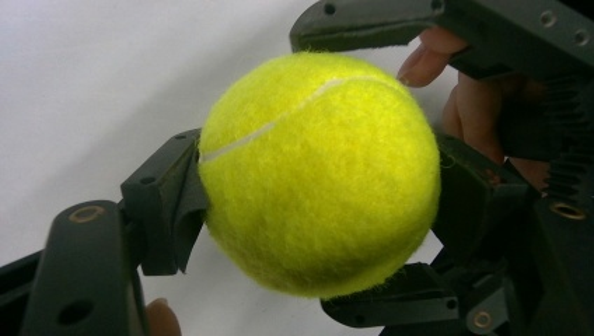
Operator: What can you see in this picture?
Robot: I can see a yellow tennis ball, dark gripper fingers, parts of a person's hand and a pale surface behind them.
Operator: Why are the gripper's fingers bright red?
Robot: They aren't red; they're dark grey or black.
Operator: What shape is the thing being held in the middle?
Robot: It is round, like a sphere.
Operator: Tell me how far it is between the tennis ball at column 318, row 171 and the point at column 391, row 289. Reply in plain English.
Robot: roughly 5.3cm
